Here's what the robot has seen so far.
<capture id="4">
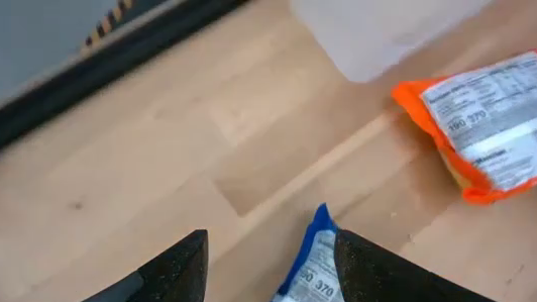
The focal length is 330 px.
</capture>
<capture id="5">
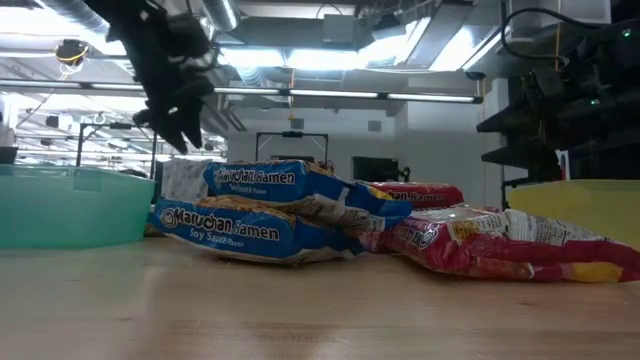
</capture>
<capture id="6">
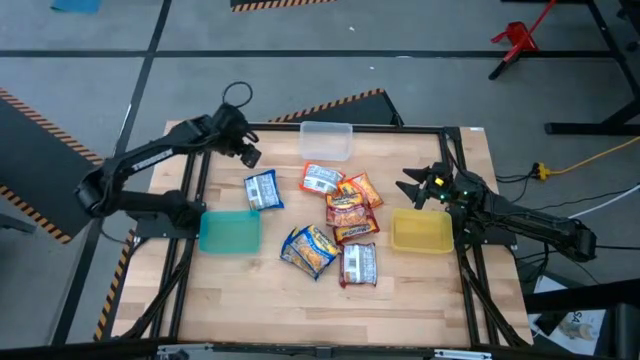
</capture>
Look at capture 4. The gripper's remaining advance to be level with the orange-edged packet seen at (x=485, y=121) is 14.8 cm.
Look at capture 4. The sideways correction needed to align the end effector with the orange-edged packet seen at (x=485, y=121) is 17.3 cm to the right.
